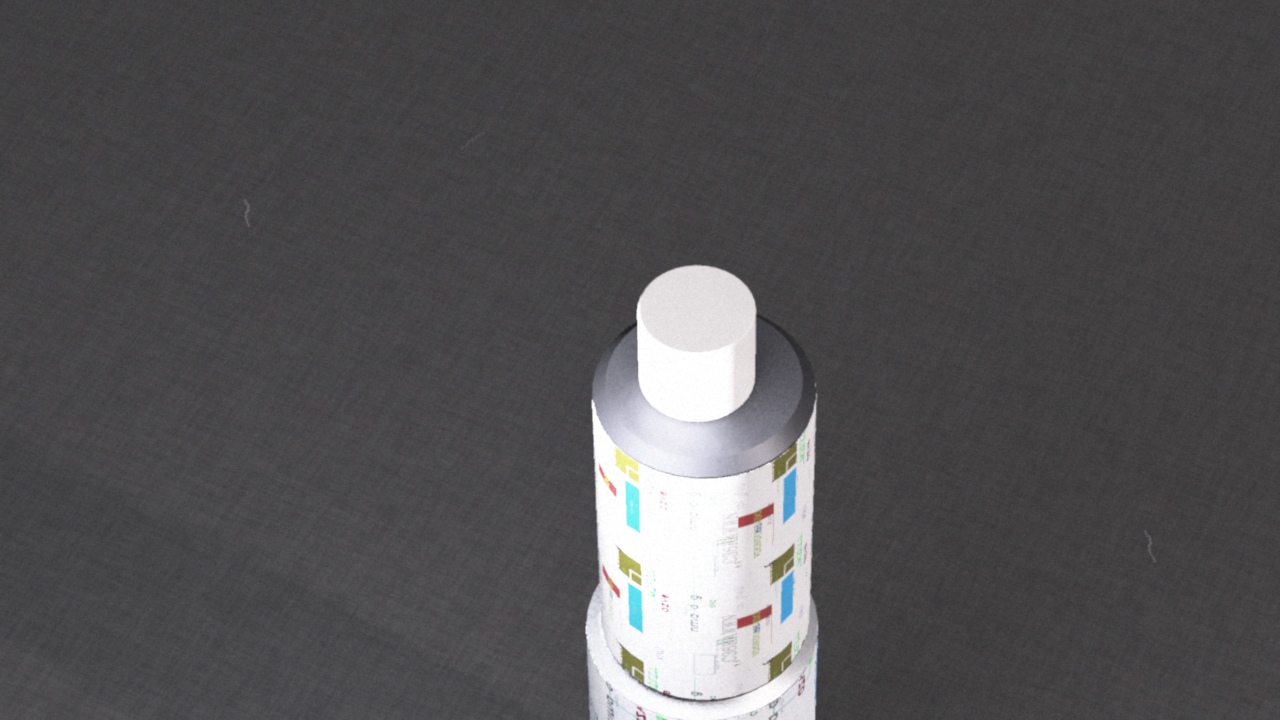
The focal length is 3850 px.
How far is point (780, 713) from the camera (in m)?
1.22
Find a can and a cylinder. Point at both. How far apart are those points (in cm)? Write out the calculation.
Can: pixel (706, 525), depth: about 113.1 cm
Cylinder: pixel (696, 343), depth: about 109.9 cm
Offset across the image: about 5.3 cm
Depth offset = 113.1 - 109.9 = 3.2 cm
Straight-line distance = sqrt(offset across the image^2 + depth offset^2) = sqrt(5.3^2 + 3.2^2) = 6.2 cm
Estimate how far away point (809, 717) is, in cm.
124.7
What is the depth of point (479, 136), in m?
1.61
